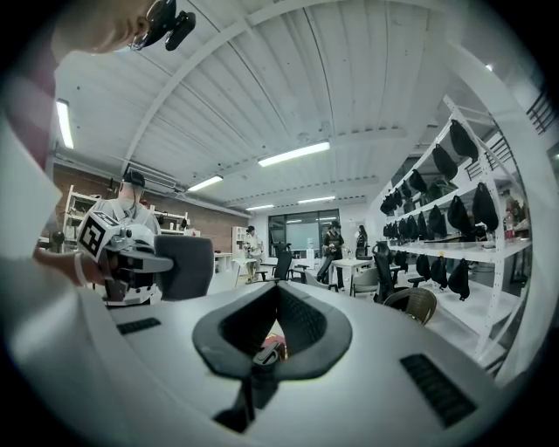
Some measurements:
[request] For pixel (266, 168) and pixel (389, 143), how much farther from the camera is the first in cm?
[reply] 117 cm.
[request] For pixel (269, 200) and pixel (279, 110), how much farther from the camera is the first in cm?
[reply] 304 cm.
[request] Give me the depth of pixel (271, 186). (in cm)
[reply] 406 cm.
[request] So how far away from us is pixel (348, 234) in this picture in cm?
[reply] 444 cm.
